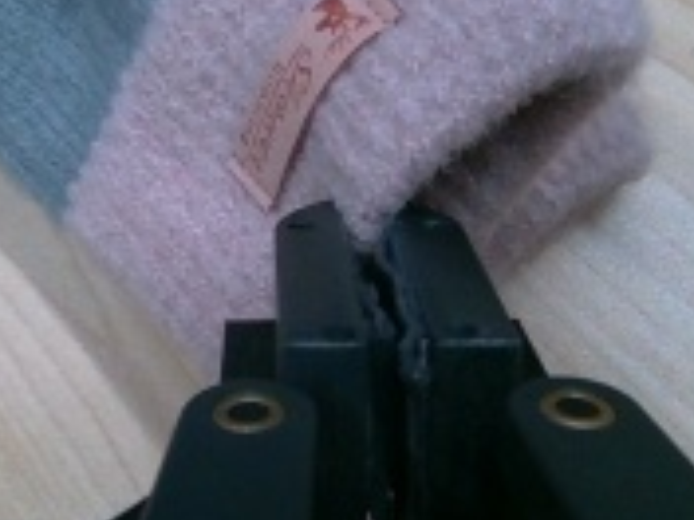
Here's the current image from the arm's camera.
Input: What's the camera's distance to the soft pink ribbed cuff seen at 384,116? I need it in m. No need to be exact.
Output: Approx. 0.10 metres
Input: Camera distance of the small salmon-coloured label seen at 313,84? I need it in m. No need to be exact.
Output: Approx. 0.11 metres
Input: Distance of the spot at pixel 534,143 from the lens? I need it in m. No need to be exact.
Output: Approx. 0.13 metres
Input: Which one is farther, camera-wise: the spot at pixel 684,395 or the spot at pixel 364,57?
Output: The spot at pixel 684,395
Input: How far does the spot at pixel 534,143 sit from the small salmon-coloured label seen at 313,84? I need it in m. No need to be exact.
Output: Approx. 0.04 metres
